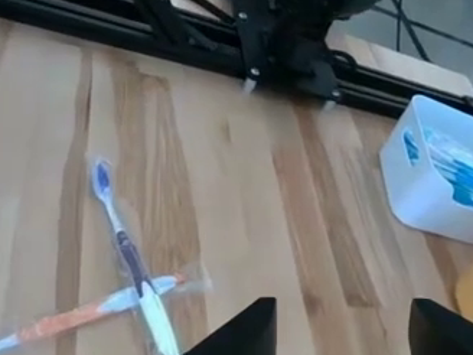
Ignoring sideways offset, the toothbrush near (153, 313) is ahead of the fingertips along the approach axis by 18.4 centimetres.
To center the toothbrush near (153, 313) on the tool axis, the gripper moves 11.3 centimetres left and 10.5 centimetres down.
